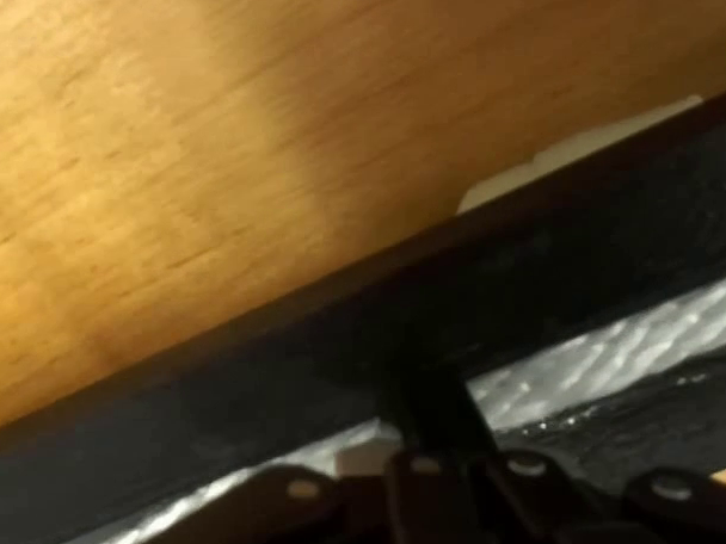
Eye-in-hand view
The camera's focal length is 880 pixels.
Now determine: pixel <26, 105> or pixel <610, 221>, which is farther from the camera? Answer: That would be pixel <26, 105>.
How far apart, point to point, are pixel <43, 420> and pixel <26, 105>? Answer: They're about 3.0 in apart.
Would pixel <714, 160> be farther from the viewpoint than pixel <5, 483>? Return a boolean. Answer: false
what's the real distance pixel <5, 483> to pixel <714, 160> Answer: Just about 5.8 in.
checking depth order, pixel <182, 226> or pixel <43, 420> nearer the camera? Answer: Pretty sure it's pixel <43, 420>.
